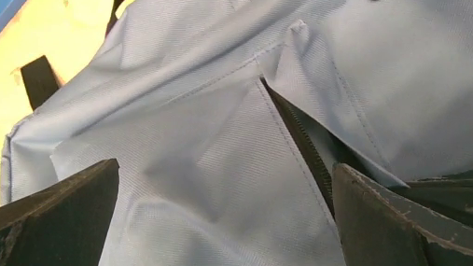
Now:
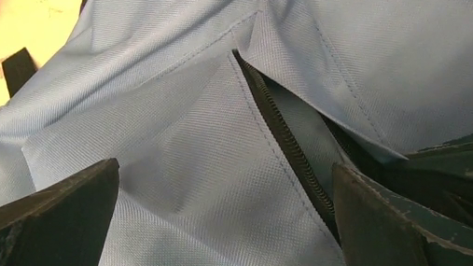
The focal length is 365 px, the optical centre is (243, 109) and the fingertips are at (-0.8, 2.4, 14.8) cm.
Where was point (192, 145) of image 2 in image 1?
[225, 162]
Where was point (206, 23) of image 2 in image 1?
[234, 51]
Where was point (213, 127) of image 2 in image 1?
[245, 146]
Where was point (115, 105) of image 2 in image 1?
[147, 120]
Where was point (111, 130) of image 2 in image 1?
[145, 143]
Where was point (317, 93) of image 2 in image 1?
[332, 120]
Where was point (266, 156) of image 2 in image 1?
[297, 176]
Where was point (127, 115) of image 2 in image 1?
[160, 130]
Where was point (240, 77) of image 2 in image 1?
[269, 103]
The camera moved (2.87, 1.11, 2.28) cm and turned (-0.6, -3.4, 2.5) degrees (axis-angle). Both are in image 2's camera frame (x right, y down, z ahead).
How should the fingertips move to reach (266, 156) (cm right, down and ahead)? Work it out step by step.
In image 1: (297, 176)
Lens distortion: small
Corrected for the turn = (297, 176) rotated by (0.6, 3.4, -2.5) degrees = (322, 170)
Parallax in x = 322 − 266 = 56 px
Pixels from centre = 322 − 243 = 79 px
Depth = (focal length × move right − pixels from centre × move ahead) / parallax = (365 × 2.87 − 79 × 2.28) / 56 = (1047.55 − 180.12) / 56 = 867.43 / 56 = 15.5 cm
Right of the camera = (x − centre x) × depth / focal length = (266 − 243) × 15.5 / 365 = 1.0 cm
Down from the camera = (y − centre y) × depth / focal length = (156 − 109) × 15.5 / 365 = 2.0 cm
From the fingertips = (right, down, depth) − fingertips = (1.0, 2.0, 15.5) − (-0.8, 2.4, 14.8) = (1.8, -0.4, 0.7) cm
Would closing now pinch that exact spot? maybe
